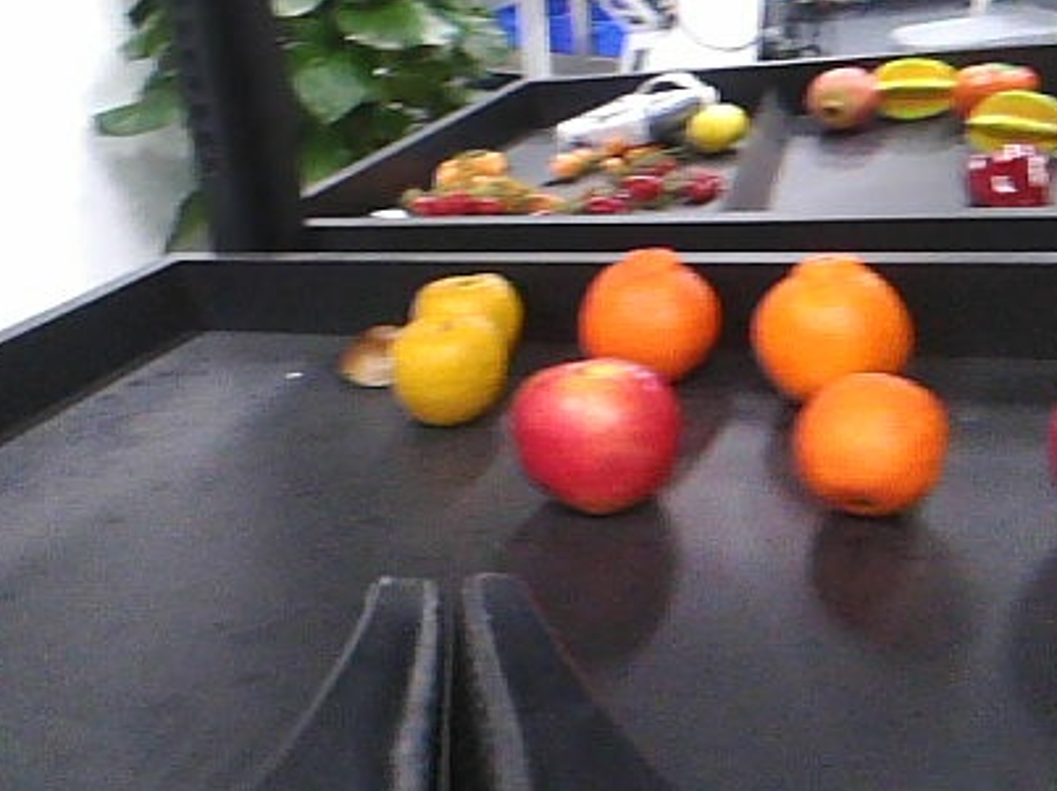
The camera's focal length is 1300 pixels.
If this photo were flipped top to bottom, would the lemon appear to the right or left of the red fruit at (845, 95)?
Left.
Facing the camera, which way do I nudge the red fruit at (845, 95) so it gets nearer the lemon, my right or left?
Right.
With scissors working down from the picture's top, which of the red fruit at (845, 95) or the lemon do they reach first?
The red fruit.
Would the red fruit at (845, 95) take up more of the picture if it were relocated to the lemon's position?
Yes.
